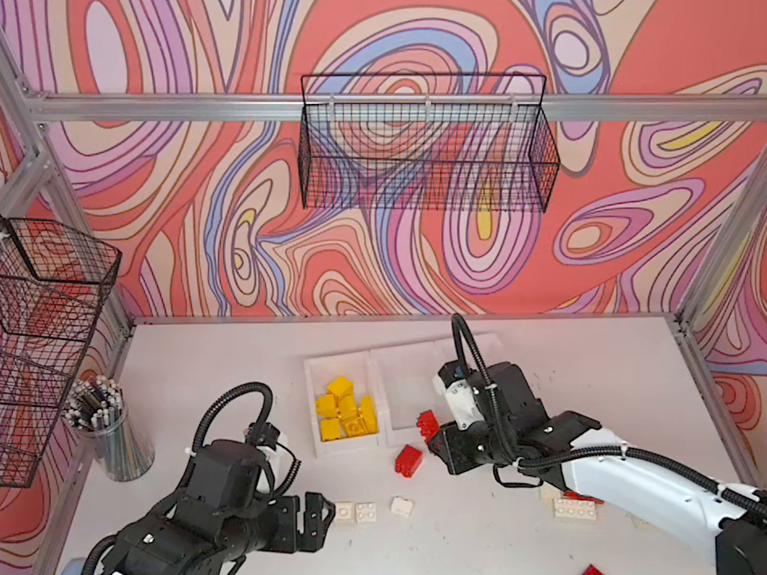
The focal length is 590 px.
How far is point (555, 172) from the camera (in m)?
0.83
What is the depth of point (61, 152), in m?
1.00
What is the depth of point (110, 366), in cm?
122.0
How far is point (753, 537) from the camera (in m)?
0.46
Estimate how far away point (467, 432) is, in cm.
79.6
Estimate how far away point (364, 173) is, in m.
1.05
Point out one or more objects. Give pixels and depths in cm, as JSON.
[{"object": "clear cup of pens", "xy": [96, 407], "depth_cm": 88.6}]
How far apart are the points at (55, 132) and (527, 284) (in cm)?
90.6
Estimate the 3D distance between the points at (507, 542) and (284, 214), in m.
0.70
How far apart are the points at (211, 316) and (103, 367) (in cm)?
24.1
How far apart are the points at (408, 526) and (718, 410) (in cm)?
66.0
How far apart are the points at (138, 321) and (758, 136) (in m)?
1.22
